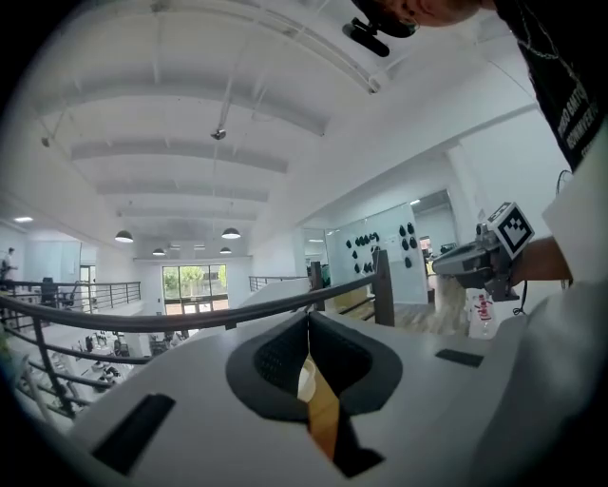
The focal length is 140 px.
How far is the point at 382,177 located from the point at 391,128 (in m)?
0.617

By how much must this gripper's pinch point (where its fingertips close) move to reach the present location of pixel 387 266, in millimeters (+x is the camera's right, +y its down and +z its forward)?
(966, 235, 1445)

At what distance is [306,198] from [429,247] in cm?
565.6

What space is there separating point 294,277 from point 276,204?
2.043m

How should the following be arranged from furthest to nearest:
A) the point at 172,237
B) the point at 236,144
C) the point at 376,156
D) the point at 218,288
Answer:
the point at 218,288 > the point at 172,237 > the point at 236,144 > the point at 376,156

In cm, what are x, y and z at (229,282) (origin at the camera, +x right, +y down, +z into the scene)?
(-312.7, 167.8, 543.9)

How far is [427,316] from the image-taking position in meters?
1.897

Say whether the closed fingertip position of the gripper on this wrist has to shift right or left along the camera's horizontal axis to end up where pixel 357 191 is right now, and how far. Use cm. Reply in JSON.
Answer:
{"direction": "right", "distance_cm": 76.0}

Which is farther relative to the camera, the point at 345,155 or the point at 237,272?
the point at 237,272

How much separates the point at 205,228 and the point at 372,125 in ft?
20.326

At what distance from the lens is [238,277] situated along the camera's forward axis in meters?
5.682

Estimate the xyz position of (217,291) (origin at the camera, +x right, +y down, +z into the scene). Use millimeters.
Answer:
(-3781, 2113, 5452)

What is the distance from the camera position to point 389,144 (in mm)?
1354

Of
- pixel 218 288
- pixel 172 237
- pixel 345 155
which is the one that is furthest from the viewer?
pixel 218 288

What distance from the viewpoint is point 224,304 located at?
5515mm

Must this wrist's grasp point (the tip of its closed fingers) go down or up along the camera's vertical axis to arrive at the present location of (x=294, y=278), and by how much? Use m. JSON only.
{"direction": "down", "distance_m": 0.828}

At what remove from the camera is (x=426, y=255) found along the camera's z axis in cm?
492.8

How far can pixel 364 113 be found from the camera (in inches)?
60.96

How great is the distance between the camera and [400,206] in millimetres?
2923

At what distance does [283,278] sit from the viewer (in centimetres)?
387.0

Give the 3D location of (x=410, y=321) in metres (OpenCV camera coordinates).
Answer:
(1.780, 1.337, 1.909)

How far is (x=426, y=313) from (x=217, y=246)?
22.170ft

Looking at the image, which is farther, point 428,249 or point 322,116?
point 428,249

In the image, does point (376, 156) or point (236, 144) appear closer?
point (376, 156)

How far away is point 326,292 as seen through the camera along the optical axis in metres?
1.017

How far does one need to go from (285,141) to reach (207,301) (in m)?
6.513

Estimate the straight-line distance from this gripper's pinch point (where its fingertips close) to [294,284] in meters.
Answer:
2.448
